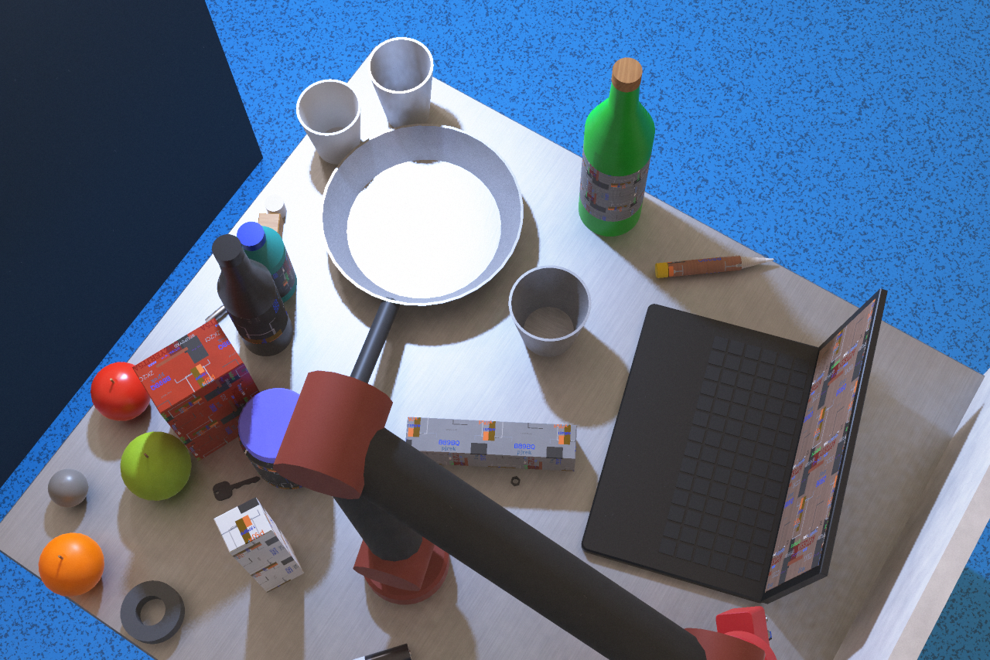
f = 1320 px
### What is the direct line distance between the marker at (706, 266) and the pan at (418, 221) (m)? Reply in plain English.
0.35m or so.

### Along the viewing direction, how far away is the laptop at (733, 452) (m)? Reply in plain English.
Its depth is about 1.47m.

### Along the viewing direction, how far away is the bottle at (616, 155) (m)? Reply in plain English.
Looks like 1.41m.

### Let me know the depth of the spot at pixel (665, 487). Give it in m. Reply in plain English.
Somewhere near 1.46m.

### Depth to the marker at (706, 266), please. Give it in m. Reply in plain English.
Estimated at 1.55m.

